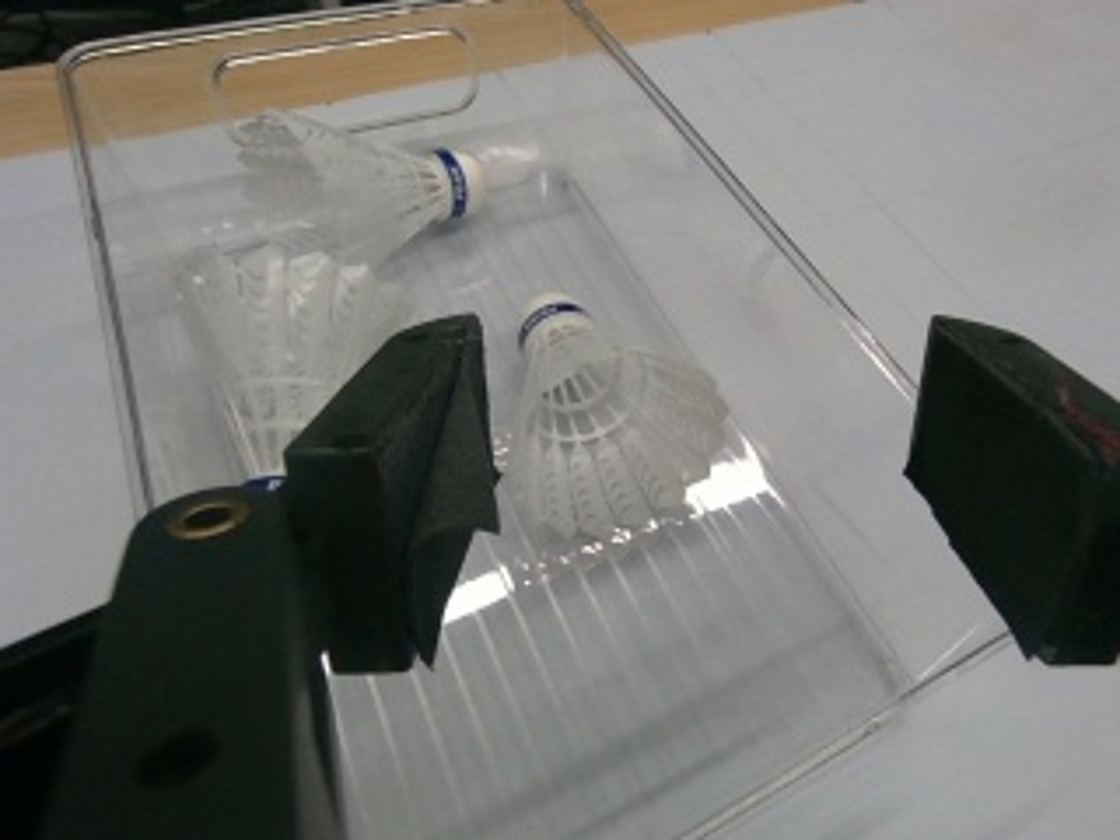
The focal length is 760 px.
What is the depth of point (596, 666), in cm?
20.8
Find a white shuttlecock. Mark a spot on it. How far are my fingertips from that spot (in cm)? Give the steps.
Where the fingertips would meet: at (699, 387), depth ~ 10.8 cm
White shuttlecock: at (292, 320), depth ~ 19.7 cm
Forward = object depth - fingertip depth = 19.7 - 10.8 = 8.9 cm
Right of the fingertips ~ -10.2 cm
Down from the fingertips ~ -2.2 cm
Distance = sqrt(forward**2 + right**2 + down**2) = sqrt(8.9**2 + (-10.2)**2 + (-2.2)**2) = 13.7 cm
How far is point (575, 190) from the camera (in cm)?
31.9
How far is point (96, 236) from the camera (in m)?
0.176
